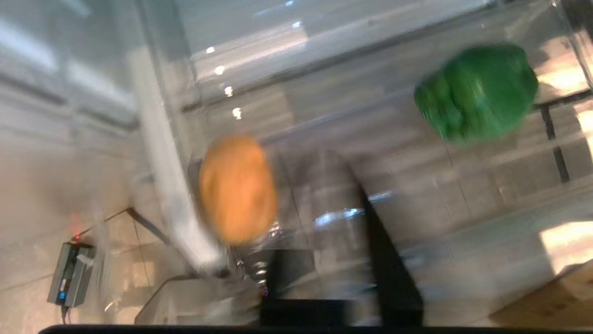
<question>Depth of the pepper at x=477, y=93 from the viewer (centimeters)? Answer in a sentence.</question>
<answer>The camera is 20.9 centimetres from the pepper at x=477, y=93.</answer>
<question>The pepper at x=477, y=93 from the point at x=19, y=50, distance (centimeters)? Tell me briefly.</question>
<answer>Best guess: 32.8 centimetres.</answer>
<question>The point at x=72, y=27: more than 53 centimetres from the lens or not? Yes or no?</question>
<answer>No.</answer>
<question>How much more distant from the viewpoint is the point at x=342, y=13 than the point at x=497, y=123 (centimeters)? Answer in a sentence.</question>
<answer>The point at x=342, y=13 is farther by 7.9 centimetres.</answer>
